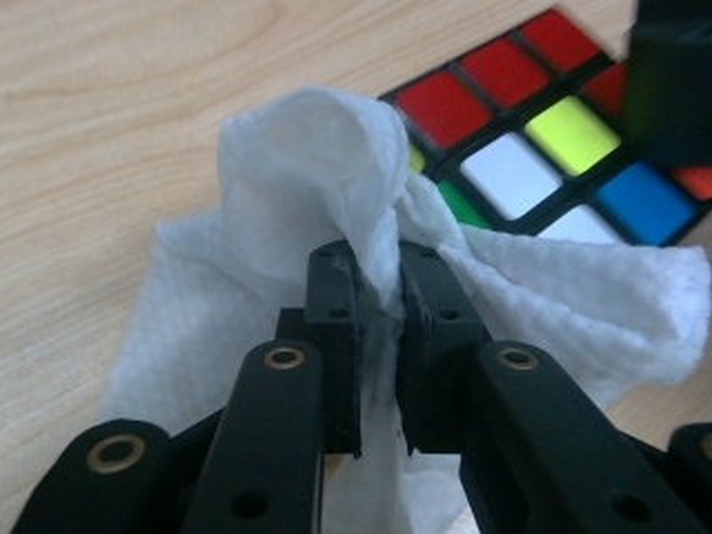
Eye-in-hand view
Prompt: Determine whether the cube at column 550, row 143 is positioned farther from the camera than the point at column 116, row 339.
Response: No.

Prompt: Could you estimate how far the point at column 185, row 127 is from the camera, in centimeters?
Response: 14.8 cm.

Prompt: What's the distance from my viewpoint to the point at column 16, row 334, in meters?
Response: 0.115 m.

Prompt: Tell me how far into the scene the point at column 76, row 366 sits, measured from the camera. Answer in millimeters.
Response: 114 mm.

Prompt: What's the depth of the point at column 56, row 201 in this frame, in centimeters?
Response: 13.1 cm.

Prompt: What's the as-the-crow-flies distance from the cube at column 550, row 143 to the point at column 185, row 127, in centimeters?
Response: 10.7 cm.

